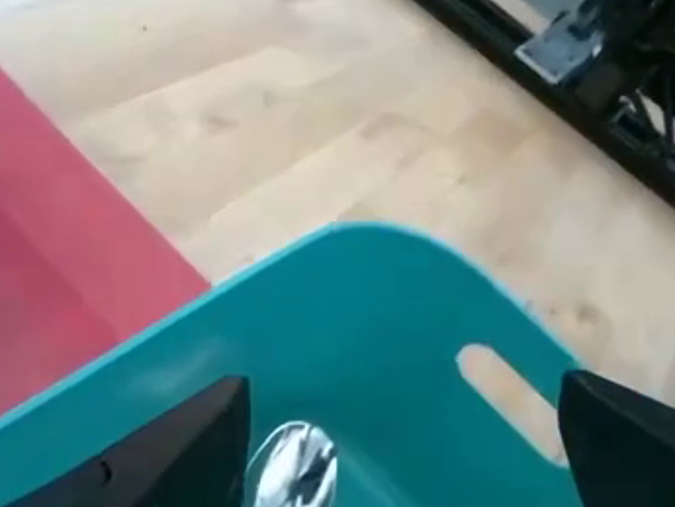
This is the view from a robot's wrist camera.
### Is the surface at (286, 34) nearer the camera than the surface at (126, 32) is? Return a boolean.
false

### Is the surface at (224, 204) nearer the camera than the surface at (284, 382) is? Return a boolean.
false

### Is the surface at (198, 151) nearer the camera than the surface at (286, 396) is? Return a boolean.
false

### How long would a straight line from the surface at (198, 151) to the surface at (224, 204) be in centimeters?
4.3 centimeters

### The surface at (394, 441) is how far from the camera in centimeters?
27.9 centimeters

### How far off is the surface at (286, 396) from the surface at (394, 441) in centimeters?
5.4 centimeters

